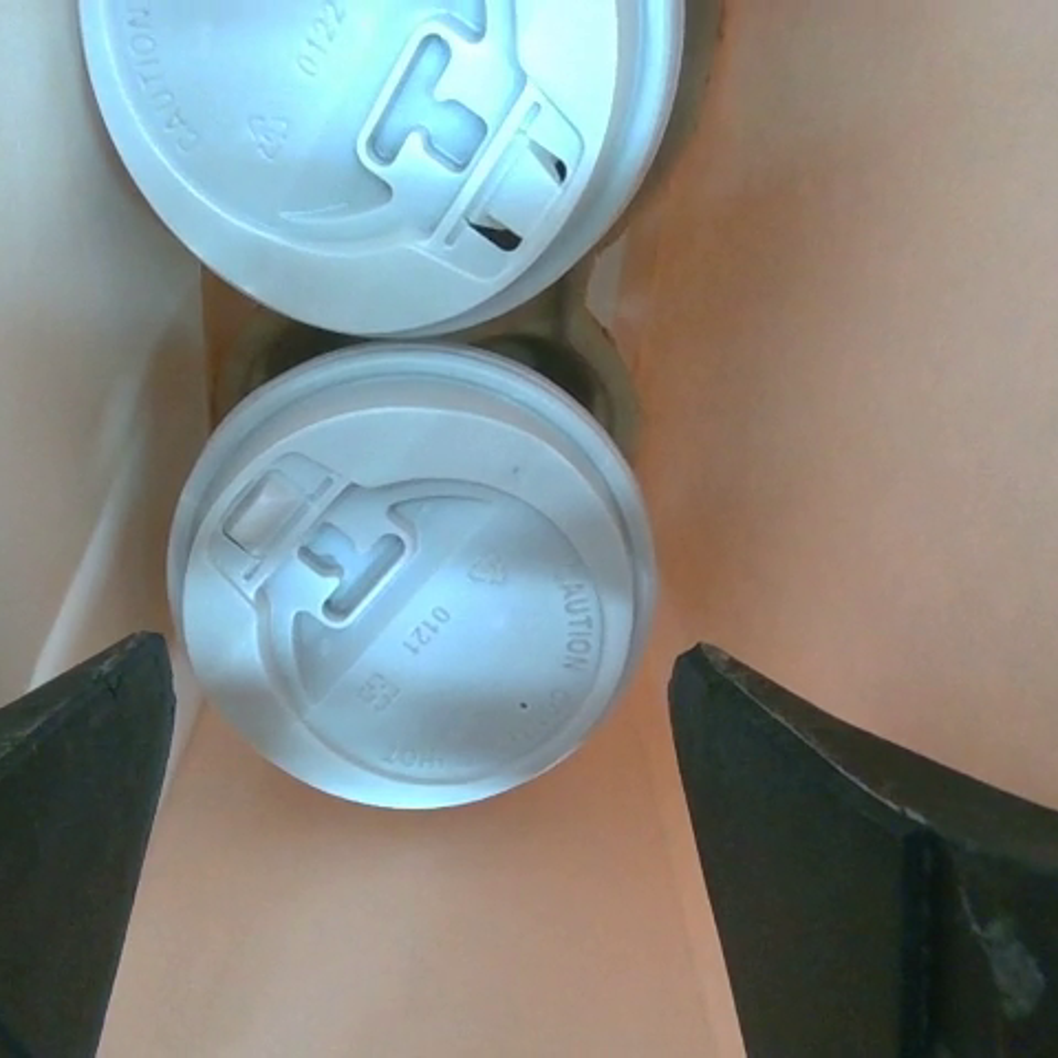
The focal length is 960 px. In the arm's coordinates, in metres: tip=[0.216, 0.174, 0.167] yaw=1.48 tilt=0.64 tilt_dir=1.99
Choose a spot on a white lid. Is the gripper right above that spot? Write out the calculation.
White lid: at (413, 571)
Going straight down, the gripper lands at: (378, 616)
Gap right in the picture ≈ 0.006 m
Gap up in the picture ≈ 0.008 m
Picture right, in the arm's axes = (cos(yaw), sin(yaw)) = (cos(1.48), sin(1.48)) = (0.091, 0.996)
Picture up, in the arm's axes = (-sin(yaw), cos(yaw)) = (-0.996, 0.091)
Move = gap right × picture right + gap up × picture up = 0.006 × (0.091, 0.996) + 0.008 × (-0.996, 0.091) = (-0.007, 0.007) m
Target = tip + move = (0.216, 0.174) + (-0.007, 0.007) = (0.209, 0.181) m
Length of the move = √((-0.007)² + 0.007²) = 0.010 m
Lined up (within 0.02 m)? 0.010 < 0.02, so yes
